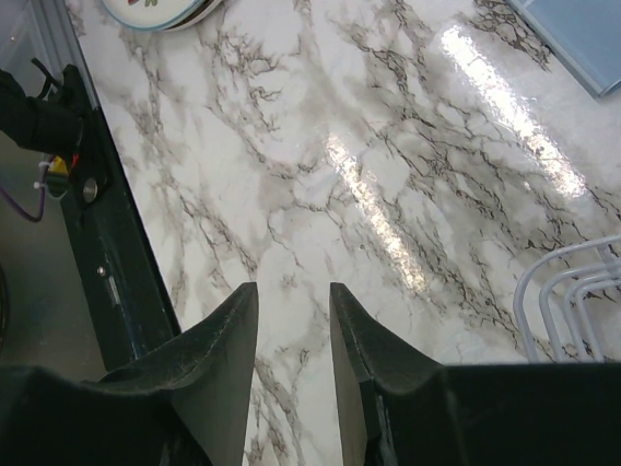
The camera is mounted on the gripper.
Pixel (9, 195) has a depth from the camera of 657 millimeters.
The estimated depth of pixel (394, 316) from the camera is 304 millimeters.
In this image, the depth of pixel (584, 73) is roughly 241 millimeters.
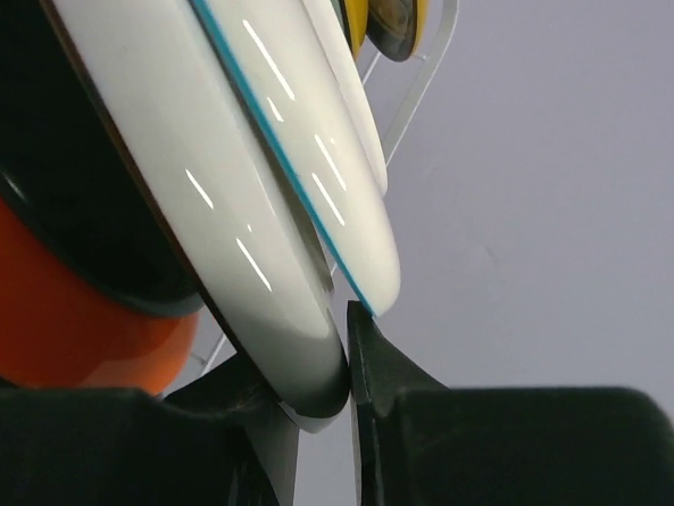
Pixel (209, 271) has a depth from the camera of 77 millimeters.
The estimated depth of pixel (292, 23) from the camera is 71 millimeters.
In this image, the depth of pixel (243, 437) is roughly 65 millimeters.
